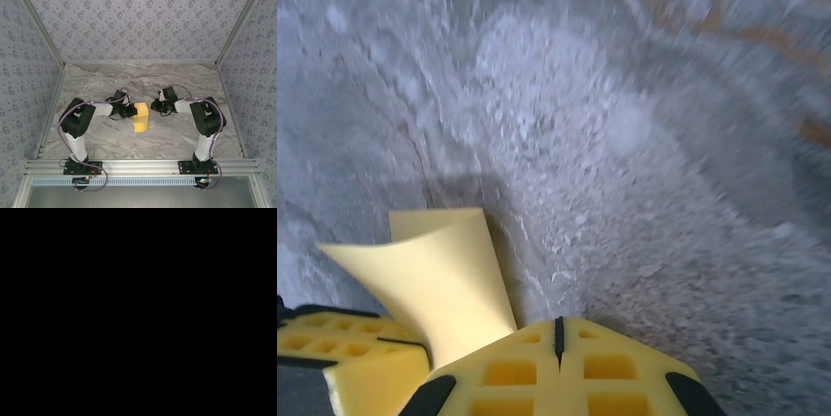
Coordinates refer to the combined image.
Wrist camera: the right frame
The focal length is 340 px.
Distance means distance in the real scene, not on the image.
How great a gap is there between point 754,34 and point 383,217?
6.89 inches

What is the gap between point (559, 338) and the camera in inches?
3.06

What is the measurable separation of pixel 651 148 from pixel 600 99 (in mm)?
19

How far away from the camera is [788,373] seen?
0.214 ft

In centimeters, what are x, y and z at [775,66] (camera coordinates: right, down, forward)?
(4.1, -2.6, 6.2)

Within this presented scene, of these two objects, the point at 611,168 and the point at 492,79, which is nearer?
the point at 611,168

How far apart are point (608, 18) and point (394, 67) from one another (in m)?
0.112

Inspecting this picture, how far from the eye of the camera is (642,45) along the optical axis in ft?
0.256

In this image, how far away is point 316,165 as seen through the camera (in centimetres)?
24.0

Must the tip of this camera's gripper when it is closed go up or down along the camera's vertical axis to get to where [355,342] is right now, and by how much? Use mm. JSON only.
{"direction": "down", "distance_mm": 23}

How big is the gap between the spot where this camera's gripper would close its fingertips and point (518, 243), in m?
0.033

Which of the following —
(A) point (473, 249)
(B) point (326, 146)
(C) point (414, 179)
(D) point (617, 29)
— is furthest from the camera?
(B) point (326, 146)

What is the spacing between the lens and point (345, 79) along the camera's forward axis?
0.191 meters

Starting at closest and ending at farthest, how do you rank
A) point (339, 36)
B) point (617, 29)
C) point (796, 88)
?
point (796, 88), point (617, 29), point (339, 36)

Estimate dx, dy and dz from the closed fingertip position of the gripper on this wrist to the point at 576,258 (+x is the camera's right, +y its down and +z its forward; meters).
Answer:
(0.005, -0.021, 0.003)

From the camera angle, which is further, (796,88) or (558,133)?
(558,133)

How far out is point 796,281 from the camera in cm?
6.3

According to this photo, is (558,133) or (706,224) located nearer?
(706,224)

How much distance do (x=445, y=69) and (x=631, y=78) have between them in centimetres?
8.0

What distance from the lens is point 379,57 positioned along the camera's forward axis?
0.162m

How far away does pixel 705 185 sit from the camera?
7.2 centimetres

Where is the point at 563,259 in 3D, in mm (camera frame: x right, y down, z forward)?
(3, 15, 100)

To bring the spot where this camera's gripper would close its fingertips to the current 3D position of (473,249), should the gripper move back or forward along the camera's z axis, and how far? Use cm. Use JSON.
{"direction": "forward", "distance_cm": 1.8}

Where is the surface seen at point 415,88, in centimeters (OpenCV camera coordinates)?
(-5.9, -5.1, 14.3)

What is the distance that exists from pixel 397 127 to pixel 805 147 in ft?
0.510

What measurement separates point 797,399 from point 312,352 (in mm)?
162

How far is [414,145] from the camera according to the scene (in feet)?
0.489
